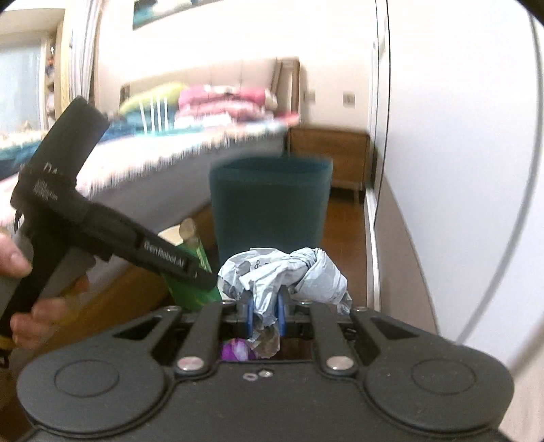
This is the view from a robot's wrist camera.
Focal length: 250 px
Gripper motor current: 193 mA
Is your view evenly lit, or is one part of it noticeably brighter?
The upper part of the view is noticeably brighter, while the lower part is darker.

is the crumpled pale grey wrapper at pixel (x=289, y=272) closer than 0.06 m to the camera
No.

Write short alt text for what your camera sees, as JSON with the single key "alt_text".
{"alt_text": "A gripper holding a crumpled pale wrapper in a bedroom, with a dark bin and a bed behind it"}

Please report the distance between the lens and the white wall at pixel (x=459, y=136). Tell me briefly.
Roughly 0.226 m from the viewpoint.

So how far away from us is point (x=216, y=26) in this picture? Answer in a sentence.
It's 1.402 m away.

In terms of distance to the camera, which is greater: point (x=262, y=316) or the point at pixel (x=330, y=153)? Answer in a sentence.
The point at pixel (x=330, y=153) is farther.

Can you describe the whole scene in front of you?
I'm in a bedroom with a bed along the left, pink bedding piled on it, and pale walls behind and to the right. My black gripper is in the foreground with a crumpled, pale piece of wrapping at its tips, and a dark open-topped container stands just beyond it. A hand is gripping a black handle at the left edge.

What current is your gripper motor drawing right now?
193 mA

